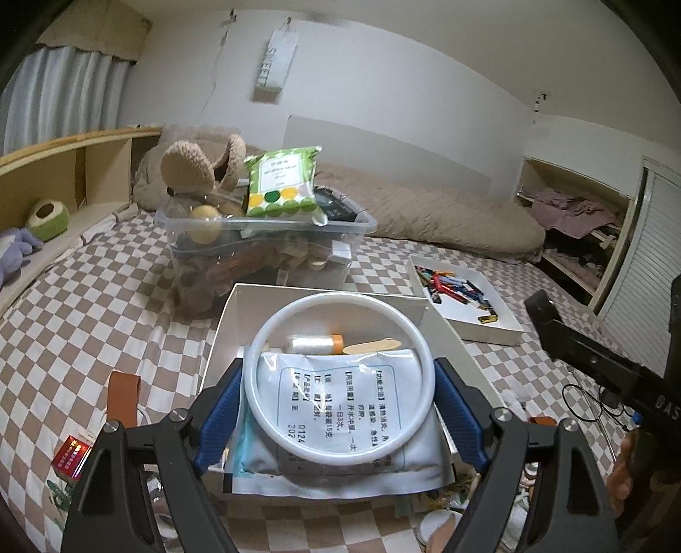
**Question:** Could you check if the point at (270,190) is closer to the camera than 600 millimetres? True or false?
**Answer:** True

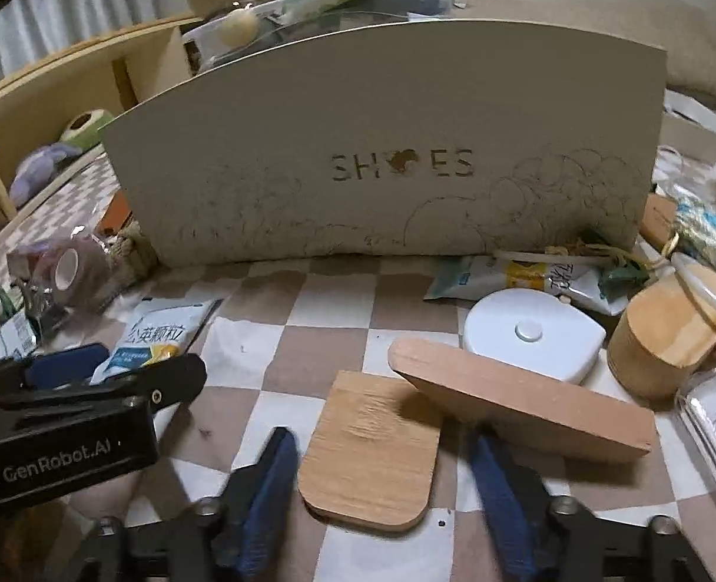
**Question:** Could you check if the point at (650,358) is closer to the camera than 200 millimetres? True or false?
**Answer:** True

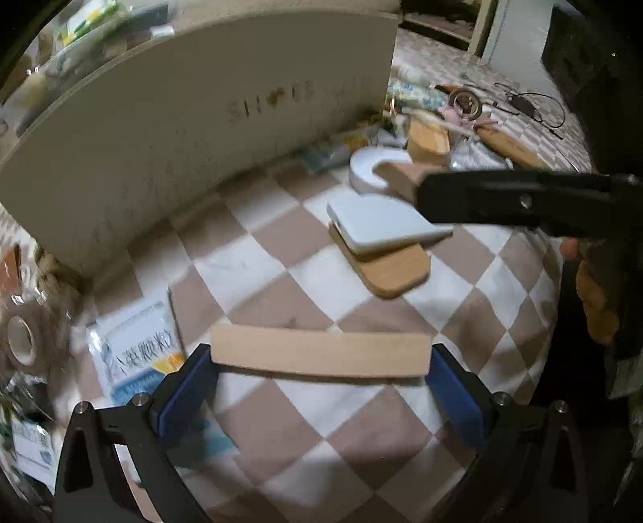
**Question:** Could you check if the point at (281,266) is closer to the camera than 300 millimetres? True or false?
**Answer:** True

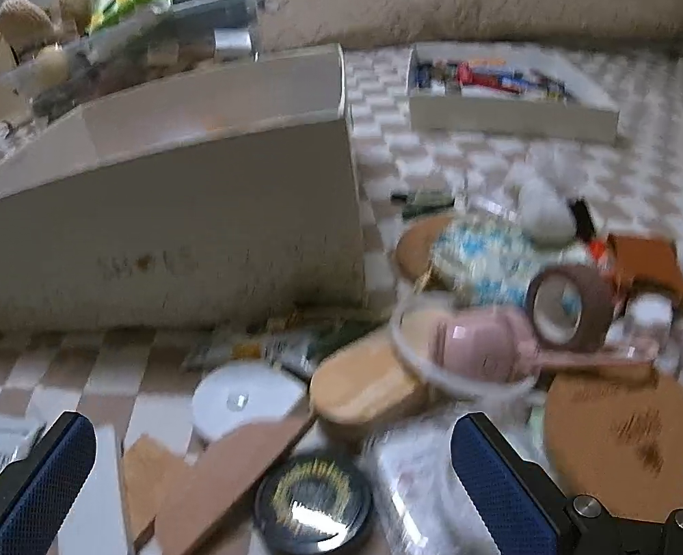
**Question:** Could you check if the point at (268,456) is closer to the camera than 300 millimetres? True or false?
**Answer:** True

